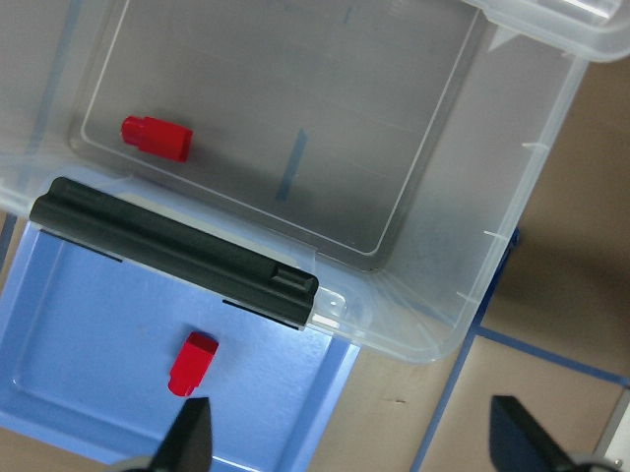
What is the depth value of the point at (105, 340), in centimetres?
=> 45.1 centimetres
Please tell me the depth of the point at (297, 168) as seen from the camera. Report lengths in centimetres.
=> 44.3 centimetres
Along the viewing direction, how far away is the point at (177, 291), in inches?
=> 17.8 inches
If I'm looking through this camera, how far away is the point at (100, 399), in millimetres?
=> 458 millimetres
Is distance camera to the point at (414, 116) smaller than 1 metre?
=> Yes
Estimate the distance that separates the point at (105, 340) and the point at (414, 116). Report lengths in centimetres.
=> 37.7 centimetres
